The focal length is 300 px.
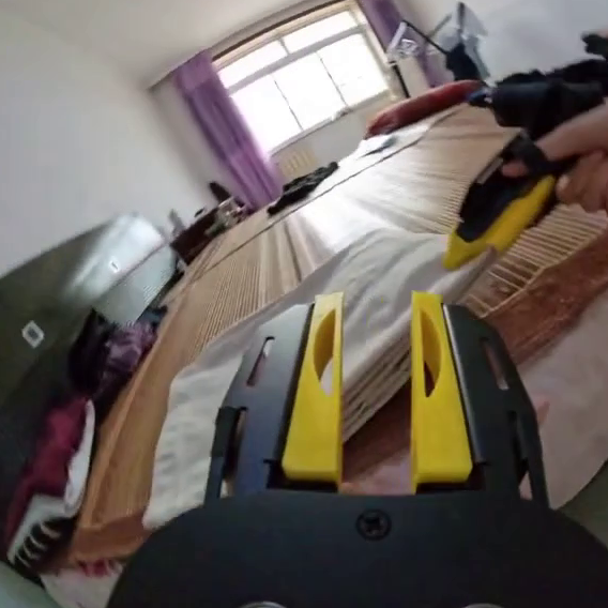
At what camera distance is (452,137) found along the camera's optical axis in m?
0.940

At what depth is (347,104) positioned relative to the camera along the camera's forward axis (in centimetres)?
416.3

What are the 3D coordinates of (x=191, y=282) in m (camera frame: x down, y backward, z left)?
(-0.108, -1.516, 0.578)

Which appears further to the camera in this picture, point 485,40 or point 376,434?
point 485,40

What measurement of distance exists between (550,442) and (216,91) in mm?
5263

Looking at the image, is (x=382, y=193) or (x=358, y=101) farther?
(x=358, y=101)

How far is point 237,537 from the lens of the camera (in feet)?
0.156

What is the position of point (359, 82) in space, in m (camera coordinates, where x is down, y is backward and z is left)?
(-3.496, -4.000, -0.708)

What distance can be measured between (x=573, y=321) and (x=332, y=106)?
5072mm

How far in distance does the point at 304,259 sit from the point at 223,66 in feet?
16.239

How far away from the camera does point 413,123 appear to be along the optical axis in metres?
1.547

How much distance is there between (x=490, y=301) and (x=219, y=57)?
543.9cm

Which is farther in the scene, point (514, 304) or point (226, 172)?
point (226, 172)

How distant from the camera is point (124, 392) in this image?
0.815m

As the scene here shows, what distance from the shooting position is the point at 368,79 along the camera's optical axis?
3961 mm

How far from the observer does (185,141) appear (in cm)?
429.8

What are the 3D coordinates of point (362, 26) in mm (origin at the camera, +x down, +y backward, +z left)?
(-4347, -3502, -651)

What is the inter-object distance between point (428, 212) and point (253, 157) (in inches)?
175.45

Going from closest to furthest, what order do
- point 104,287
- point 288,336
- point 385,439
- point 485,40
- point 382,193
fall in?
point 288,336 < point 385,439 < point 382,193 < point 104,287 < point 485,40

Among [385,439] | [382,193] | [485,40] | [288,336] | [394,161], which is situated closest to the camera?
[288,336]

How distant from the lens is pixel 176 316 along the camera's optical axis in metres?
1.099

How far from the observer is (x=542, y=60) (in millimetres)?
1783

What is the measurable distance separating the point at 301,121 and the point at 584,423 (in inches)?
201.85
